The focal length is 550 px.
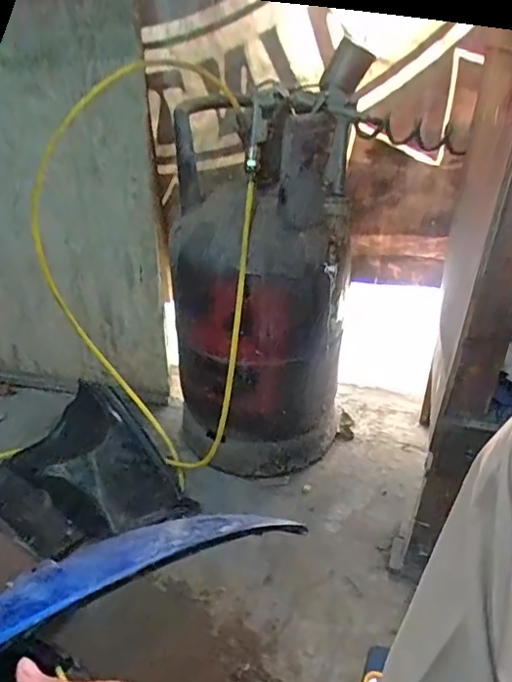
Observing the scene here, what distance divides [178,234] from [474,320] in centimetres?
44.9

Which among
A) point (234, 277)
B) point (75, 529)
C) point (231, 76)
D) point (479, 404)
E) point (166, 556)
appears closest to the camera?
point (166, 556)

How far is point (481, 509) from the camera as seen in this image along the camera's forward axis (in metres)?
0.37

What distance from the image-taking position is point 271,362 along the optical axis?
86.0cm

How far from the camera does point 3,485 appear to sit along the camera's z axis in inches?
35.80

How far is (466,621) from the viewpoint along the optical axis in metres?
0.43

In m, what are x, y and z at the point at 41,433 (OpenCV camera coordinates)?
(-0.452, 0.195, 1.150)

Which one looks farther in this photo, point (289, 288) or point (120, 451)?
point (120, 451)

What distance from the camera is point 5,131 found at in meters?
1.02

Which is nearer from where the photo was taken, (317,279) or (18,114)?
(317,279)

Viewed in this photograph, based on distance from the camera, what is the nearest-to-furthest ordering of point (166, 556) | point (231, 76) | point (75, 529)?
point (166, 556), point (75, 529), point (231, 76)

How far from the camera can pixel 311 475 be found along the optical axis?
96.0 cm

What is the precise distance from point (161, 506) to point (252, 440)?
184 mm

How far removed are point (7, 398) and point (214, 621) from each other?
0.72 metres

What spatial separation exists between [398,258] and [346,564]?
1.824 feet

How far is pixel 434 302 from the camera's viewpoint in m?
1.05

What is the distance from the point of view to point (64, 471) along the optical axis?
0.88 meters

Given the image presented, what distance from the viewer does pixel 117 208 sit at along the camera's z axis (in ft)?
3.27

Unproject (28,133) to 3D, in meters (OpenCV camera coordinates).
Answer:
(-0.422, -0.386, 1.014)

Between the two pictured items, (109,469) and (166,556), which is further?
(109,469)

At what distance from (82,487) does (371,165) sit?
0.72m

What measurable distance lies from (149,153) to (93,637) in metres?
0.79

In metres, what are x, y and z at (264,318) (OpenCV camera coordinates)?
(0.012, -0.034, 0.814)
